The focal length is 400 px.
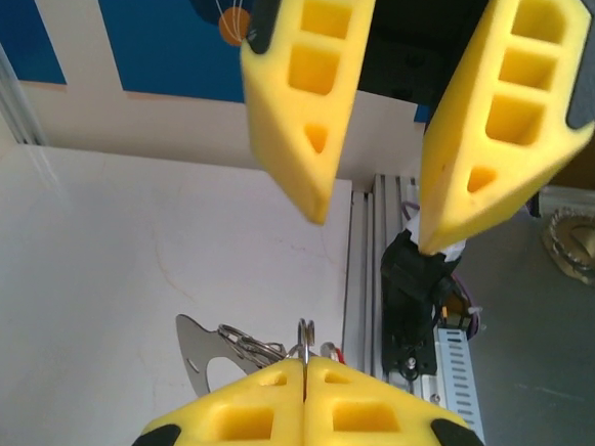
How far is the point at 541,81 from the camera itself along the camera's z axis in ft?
0.286

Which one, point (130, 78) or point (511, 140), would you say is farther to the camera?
point (130, 78)

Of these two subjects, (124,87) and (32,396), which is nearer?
(32,396)

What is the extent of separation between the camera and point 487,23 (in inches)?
3.56

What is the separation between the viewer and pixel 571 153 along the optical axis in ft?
0.271

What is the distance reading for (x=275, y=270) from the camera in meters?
0.633

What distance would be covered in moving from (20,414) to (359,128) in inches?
25.98

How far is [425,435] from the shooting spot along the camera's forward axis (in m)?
0.060

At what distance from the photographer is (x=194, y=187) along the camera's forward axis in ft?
2.506

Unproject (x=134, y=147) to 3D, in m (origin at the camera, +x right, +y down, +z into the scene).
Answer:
(-0.344, -0.159, 0.851)

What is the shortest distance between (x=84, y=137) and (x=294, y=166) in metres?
0.904

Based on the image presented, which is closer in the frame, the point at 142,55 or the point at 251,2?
the point at 251,2

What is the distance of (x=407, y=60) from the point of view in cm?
13.4

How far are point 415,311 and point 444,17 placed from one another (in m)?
0.454

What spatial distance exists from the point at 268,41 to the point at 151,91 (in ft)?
2.450

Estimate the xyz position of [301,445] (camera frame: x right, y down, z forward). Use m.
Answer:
(0.001, 0.034, 0.061)

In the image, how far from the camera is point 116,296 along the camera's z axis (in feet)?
1.930
